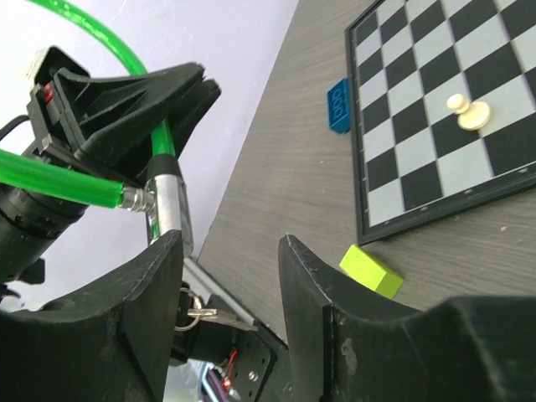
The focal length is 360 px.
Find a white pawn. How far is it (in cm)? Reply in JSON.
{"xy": [476, 112], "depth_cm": 26.4}
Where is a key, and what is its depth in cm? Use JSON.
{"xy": [216, 316], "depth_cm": 48.4}
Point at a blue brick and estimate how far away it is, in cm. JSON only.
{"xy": [337, 95], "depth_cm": 44.4}
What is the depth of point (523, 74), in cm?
25.4
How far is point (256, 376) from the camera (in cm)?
41.3
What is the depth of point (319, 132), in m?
0.49
